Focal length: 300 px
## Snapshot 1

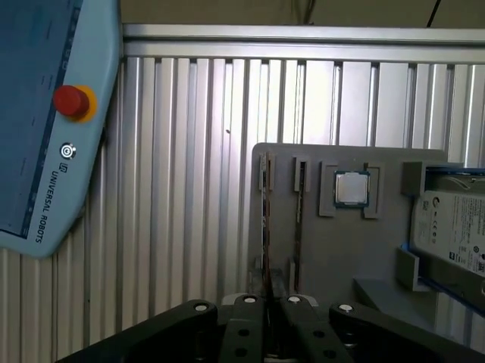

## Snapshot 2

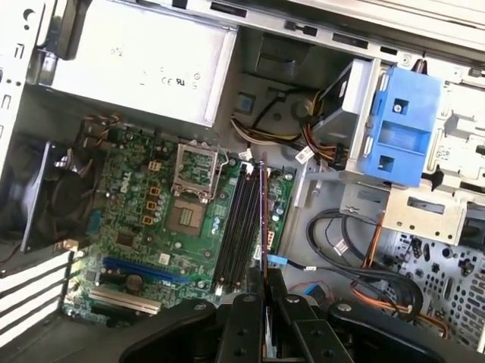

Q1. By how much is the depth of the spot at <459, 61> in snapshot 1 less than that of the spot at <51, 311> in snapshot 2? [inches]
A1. 1.9 inches.

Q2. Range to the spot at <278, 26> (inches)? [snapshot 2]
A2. Around 8.6 inches.

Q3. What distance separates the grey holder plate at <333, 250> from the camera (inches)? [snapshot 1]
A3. Around 12.8 inches.

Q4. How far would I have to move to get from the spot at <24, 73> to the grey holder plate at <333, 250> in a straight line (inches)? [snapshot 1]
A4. Around 14.7 inches.

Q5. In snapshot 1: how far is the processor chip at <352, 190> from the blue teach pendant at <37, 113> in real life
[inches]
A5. Around 13.2 inches.

